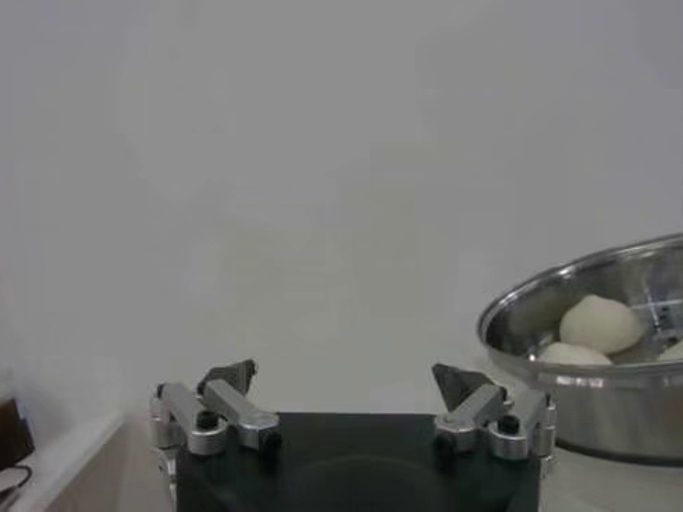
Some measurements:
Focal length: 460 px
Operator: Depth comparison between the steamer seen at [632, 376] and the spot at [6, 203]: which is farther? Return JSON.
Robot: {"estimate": "spot at [6, 203]"}
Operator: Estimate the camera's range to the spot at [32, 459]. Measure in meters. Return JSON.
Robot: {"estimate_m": 0.625}
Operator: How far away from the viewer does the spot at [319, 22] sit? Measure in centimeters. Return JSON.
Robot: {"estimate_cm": 63.6}
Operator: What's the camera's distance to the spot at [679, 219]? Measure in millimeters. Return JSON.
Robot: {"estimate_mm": 668}
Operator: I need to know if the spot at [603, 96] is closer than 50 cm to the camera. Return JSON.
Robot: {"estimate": false}
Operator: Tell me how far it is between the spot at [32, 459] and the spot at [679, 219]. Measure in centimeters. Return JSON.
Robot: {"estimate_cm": 98.4}
